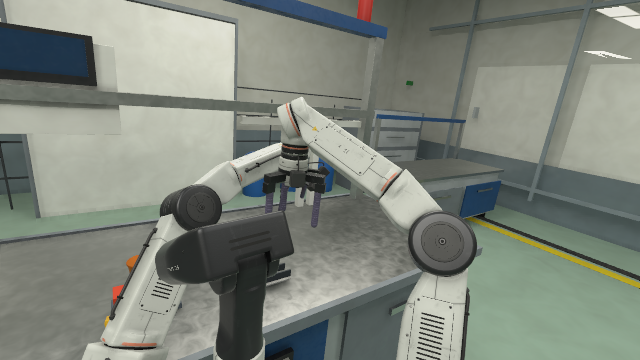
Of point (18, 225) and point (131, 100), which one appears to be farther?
point (18, 225)

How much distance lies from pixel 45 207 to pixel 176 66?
7.758 ft

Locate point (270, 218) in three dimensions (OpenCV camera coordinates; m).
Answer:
(-0.059, 0.046, 0.354)

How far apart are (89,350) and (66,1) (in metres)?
4.252

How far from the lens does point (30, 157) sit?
3425 mm

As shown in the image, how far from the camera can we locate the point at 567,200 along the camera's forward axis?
483.2 centimetres

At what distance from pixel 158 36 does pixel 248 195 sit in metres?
2.568

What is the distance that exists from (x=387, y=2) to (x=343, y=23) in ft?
19.896

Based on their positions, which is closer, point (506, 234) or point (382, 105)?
point (506, 234)

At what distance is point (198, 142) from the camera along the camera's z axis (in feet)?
14.478

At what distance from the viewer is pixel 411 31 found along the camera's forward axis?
7301 millimetres

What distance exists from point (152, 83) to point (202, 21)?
42.17 inches

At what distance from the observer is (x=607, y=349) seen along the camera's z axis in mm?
2394

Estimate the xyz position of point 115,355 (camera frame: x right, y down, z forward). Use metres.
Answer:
(-0.341, 0.292, 0.496)

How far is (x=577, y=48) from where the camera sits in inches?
180.60

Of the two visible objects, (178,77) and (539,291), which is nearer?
(539,291)

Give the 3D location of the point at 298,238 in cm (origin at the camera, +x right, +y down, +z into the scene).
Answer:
(-13.0, 35.3, 179.7)

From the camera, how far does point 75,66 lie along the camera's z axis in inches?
53.16

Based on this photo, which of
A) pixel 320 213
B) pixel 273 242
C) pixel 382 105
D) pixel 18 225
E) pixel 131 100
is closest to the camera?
pixel 273 242

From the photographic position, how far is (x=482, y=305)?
9.144 ft

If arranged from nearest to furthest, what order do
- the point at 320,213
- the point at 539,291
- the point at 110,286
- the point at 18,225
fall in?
the point at 110,286 → the point at 320,213 → the point at 539,291 → the point at 18,225

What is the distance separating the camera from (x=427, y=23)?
22.717 feet

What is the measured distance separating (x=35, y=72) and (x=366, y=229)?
188.6 centimetres
